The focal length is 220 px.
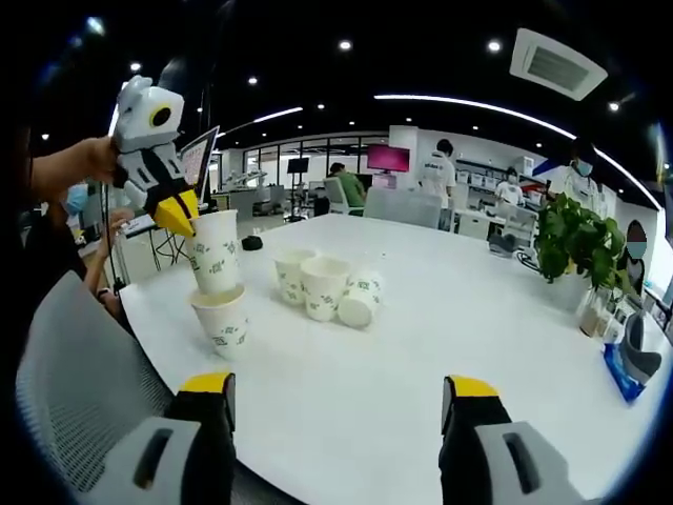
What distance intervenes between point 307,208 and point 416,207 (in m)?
4.198

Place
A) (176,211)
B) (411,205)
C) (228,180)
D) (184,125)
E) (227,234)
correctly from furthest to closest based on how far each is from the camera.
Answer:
(228,180)
(184,125)
(411,205)
(227,234)
(176,211)

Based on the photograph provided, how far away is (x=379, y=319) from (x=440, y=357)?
0.402 feet

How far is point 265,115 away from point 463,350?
16.911ft

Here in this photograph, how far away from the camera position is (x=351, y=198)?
225.6 cm

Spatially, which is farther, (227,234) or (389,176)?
(389,176)

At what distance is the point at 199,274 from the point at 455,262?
68.3 cm

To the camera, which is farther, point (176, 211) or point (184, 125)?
point (184, 125)

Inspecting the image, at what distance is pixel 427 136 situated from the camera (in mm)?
3999

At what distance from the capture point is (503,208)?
2.877 meters

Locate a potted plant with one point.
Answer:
(576, 236)

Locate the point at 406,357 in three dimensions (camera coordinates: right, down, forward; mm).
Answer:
(95, 118, 277)

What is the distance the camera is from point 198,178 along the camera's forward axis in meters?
0.532

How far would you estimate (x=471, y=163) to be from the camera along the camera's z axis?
12.257ft

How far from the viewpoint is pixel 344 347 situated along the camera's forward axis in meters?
0.295

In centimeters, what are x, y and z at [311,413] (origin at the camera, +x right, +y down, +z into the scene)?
(-2.6, 14.8, 19.4)

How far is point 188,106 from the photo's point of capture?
2.587m

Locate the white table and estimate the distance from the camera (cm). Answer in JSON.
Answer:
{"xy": [442, 347], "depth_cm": 29.0}

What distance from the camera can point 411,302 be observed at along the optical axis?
41.1 centimetres
